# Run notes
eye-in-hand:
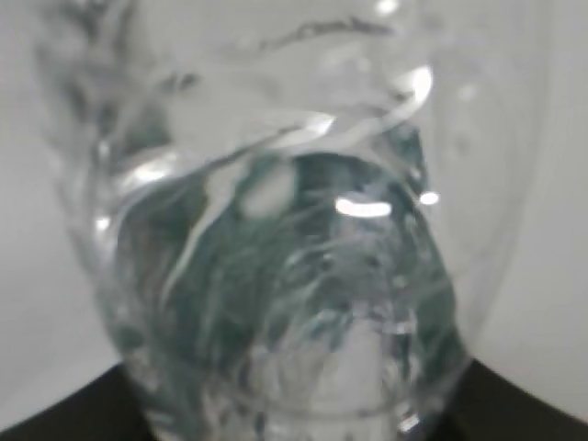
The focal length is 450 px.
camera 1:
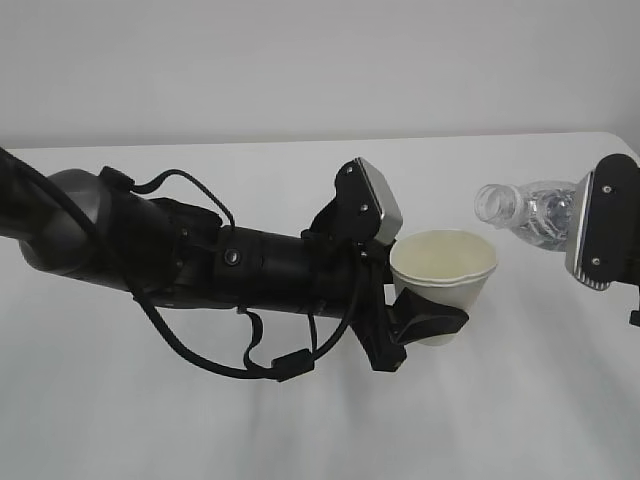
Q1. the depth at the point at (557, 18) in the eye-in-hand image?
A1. 37.9 centimeters

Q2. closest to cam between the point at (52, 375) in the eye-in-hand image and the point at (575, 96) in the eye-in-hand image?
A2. the point at (52, 375) in the eye-in-hand image

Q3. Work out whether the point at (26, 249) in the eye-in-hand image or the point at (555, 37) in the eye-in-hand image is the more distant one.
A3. the point at (555, 37) in the eye-in-hand image

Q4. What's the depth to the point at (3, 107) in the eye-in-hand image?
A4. 20.5 centimeters

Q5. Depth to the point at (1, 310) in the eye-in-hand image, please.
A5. 20.5 centimeters

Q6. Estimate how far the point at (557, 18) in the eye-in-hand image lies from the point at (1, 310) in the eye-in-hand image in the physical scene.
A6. 44.0 centimeters

